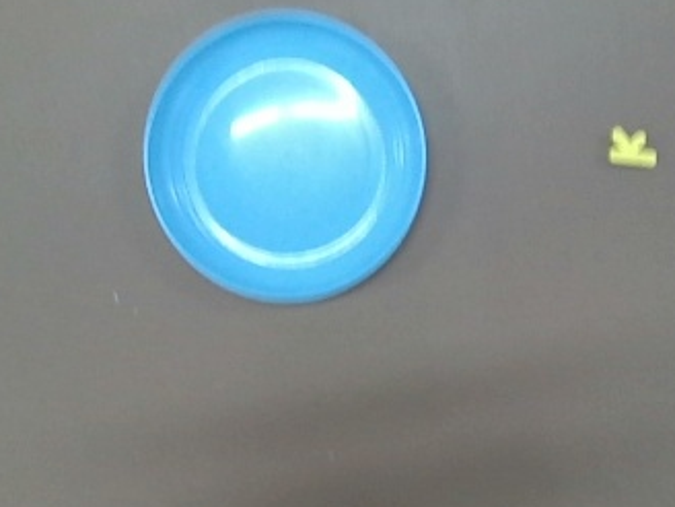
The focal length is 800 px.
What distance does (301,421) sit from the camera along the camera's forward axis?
601 millimetres

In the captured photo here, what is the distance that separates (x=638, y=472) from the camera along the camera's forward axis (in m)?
0.59

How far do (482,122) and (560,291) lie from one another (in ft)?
0.45

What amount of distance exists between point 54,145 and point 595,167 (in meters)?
0.39

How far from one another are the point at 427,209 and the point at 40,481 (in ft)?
1.20

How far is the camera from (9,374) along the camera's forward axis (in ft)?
2.00

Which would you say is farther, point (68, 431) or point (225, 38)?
point (68, 431)

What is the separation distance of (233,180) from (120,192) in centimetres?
8.6

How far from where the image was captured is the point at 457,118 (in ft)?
1.90

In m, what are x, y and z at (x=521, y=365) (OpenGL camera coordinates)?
(0.138, -0.084, -0.590)

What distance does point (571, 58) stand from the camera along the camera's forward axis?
572 millimetres

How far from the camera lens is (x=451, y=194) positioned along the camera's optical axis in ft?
1.91

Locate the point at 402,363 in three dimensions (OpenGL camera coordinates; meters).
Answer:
(0.049, -0.083, -0.594)

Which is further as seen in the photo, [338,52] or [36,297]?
[36,297]

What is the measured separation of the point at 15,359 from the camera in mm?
607

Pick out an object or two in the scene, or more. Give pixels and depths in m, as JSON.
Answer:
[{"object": "blue plate", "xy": [287, 155], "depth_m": 0.578}]

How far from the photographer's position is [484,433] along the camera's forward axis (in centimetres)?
59.5
